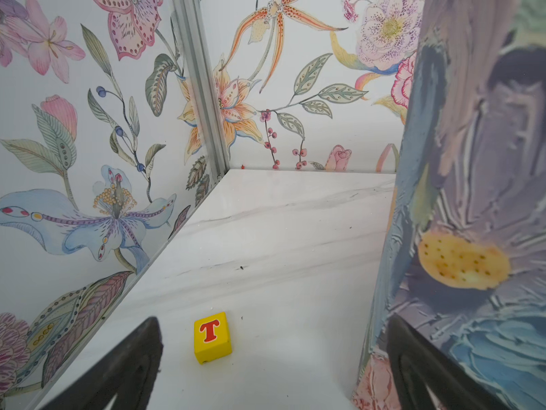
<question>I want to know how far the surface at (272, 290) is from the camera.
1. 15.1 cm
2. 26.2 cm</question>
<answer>2</answer>
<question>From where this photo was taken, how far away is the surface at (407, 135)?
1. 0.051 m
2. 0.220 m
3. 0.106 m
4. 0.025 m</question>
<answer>3</answer>
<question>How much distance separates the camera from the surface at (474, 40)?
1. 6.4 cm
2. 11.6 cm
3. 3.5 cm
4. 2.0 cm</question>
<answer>1</answer>
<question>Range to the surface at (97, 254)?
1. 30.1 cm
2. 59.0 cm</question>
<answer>1</answer>
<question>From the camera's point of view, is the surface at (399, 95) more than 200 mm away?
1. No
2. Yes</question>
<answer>2</answer>
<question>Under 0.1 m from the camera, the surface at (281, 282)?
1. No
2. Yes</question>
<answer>1</answer>
